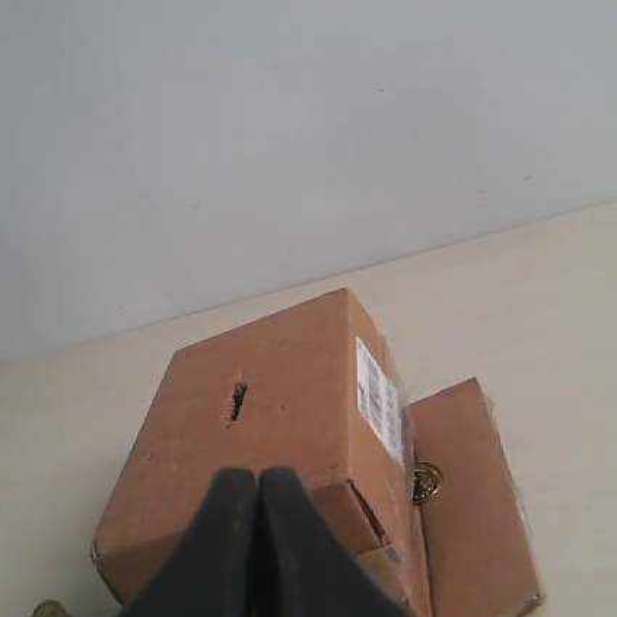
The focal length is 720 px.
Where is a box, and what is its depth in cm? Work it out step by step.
Pixel: (295, 387)
Edges: (139, 434), (506, 473)
Span in pixels = sqrt((506 - 139)^2 + (473 - 434)^2) = 369 px
Real span: about 20.6 cm
Distance = focal length * real span / span in pixels = 720 * 20.6 / 369 = 40.2 cm
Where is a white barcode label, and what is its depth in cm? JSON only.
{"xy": [379, 407], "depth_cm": 37.9}
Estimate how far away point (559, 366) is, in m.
0.461
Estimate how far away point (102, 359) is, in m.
0.832
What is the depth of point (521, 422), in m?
0.433
